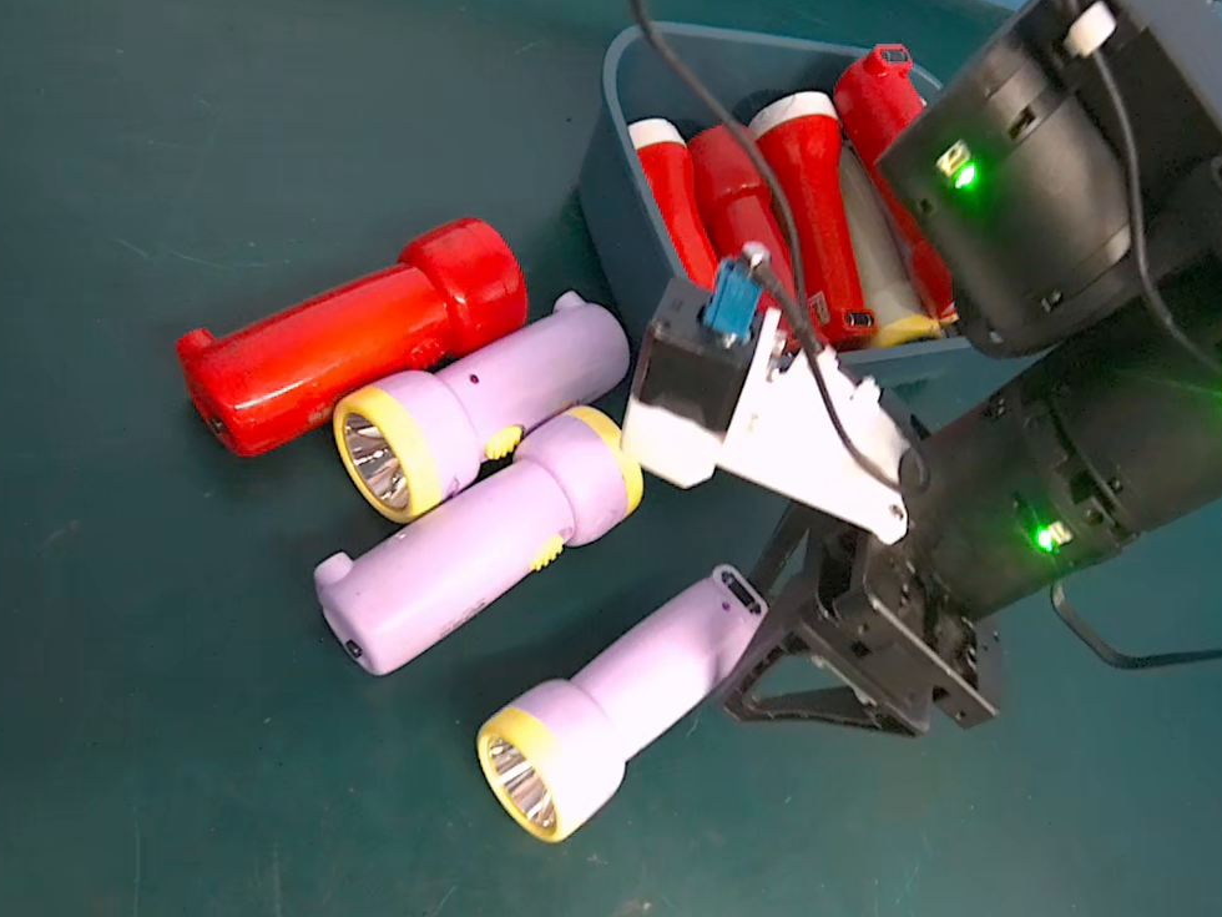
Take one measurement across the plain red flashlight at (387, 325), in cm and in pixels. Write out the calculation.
True size ≈ 12.1 cm
Endpoints: (196, 406), (520, 269)
Size in the image = sqrt((520 - 196)^2 + (406 - 269)^2) = 352 px
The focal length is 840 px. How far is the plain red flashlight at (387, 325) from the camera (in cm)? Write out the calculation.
Depth = focal length * true size / size in the image = 840 * 12.1 / 352 = 28.9 cm
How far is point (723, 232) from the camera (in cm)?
39.2
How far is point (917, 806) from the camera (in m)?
0.39
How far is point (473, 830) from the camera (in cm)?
29.0
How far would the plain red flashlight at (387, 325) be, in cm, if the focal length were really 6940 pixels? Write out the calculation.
Depth = focal length * true size / size in the image = 6940 * 12.1 / 352 = 238.6 cm
